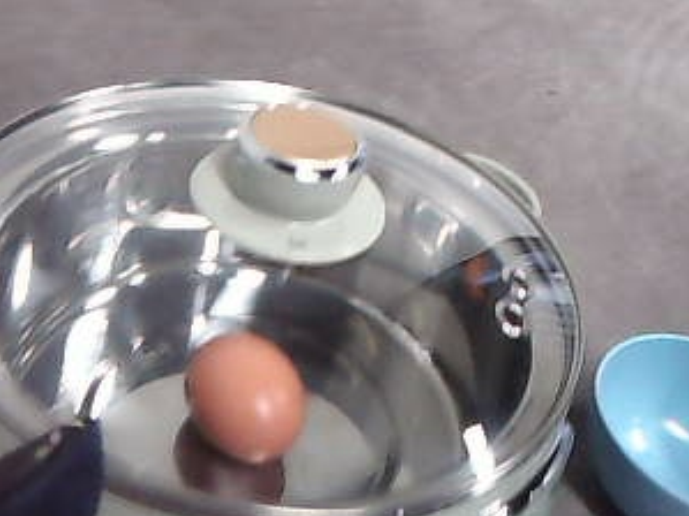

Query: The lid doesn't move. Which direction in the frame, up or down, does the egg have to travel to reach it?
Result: up
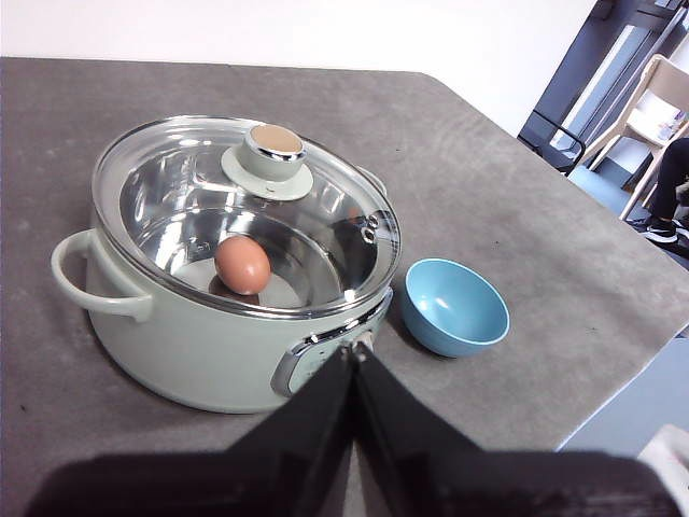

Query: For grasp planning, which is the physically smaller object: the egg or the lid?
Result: the egg
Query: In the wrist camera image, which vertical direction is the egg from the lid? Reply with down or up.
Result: down
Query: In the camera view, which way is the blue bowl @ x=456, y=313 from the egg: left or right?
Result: right
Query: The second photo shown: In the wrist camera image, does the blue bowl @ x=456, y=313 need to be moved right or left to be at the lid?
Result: left
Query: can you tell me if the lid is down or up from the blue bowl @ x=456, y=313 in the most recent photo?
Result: up
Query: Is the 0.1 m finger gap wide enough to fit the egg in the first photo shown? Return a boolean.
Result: true
